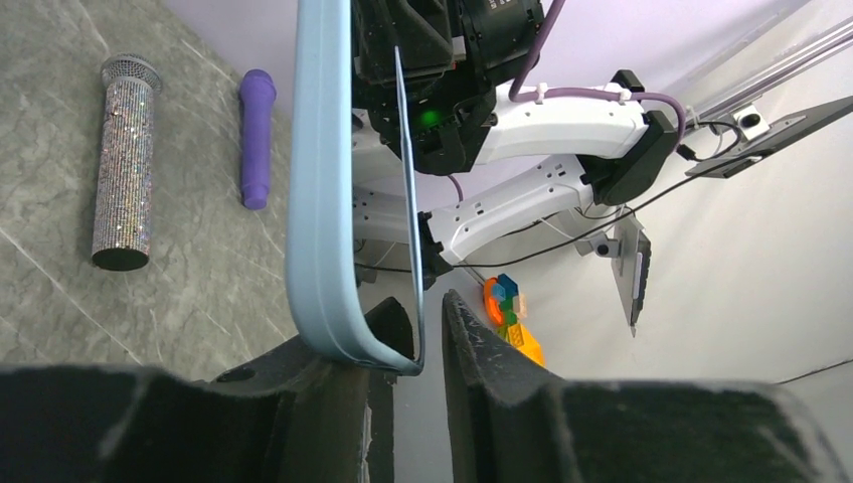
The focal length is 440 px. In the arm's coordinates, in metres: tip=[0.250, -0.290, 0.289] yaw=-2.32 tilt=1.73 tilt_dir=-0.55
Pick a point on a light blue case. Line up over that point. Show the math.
Light blue case: at (330, 321)
Spot straight below the gripper: below the picture
Offset right in the picture ≈ -0.044 m
Offset up in the picture ≈ -0.059 m (measured in the arm's xy plane; from this camera angle, the point appears above the landing spot)
Picture right, in the arm's axes = (cos(yaw), sin(yaw)) = (cos(-2.32), sin(-2.32)) = (-0.681, -0.732)
Picture up, in the arm's axes = (-sin(yaw), cos(yaw)) = (0.732, -0.681)
Move = offset right * picture right + offset up * picture up = -0.044 * (-0.681, -0.732) + (-0.059) * (0.732, -0.681) = (-0.013, 0.072) m
New position = tip + move = (0.250, -0.290) + (-0.013, 0.072) = (0.237, -0.218) m
Length of the move = sqrt((-0.013)^2 + 0.072^2) = 0.073 m
Lined up to begin with (within 0.02 m)? 0.073 >= 0.02, so no
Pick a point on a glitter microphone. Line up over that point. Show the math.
Glitter microphone: at (129, 74)
Spot straight below the gripper: below the picture
Offset right in the picture ≈ -0.170 m
Offset up in the picture ≈ 0.315 m
Picture right, in the arm's axes = (cos(yaw), sin(yaw)) = (cos(-2.32), sin(-2.32)) = (-0.681, -0.732)
Picture up, in the arm's axes = (-sin(yaw), cos(yaw)) = (0.732, -0.681)
Move = offset right * picture right + offset up * picture up = -0.170 * (-0.681, -0.732) + 0.315 * (0.732, -0.681) = (0.346, -0.090) m
New position = tip + move = (0.250, -0.290) + (0.346, -0.090) = (0.596, -0.380) m
Length of the move = sqrt(0.346^2 + (-0.090)^2) = 0.358 m
Lined up to begin with (within 0.02 m)? 0.358 >= 0.02, so no
